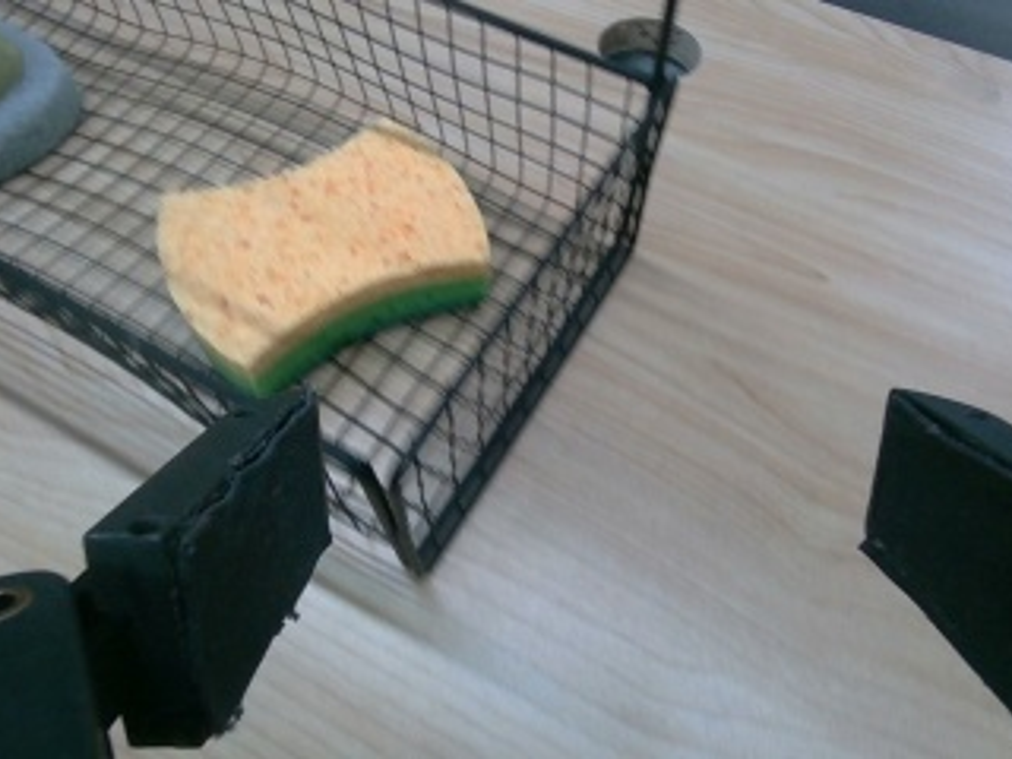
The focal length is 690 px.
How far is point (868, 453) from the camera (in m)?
0.22
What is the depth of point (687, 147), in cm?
29.3
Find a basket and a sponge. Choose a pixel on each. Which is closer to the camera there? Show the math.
Basket: at (232, 86), depth ~ 29.7 cm
Sponge: at (314, 254), depth ~ 21.6 cm
Compare the depths: 21.6 < 29.7
Closer: sponge
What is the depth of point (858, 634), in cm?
19.2
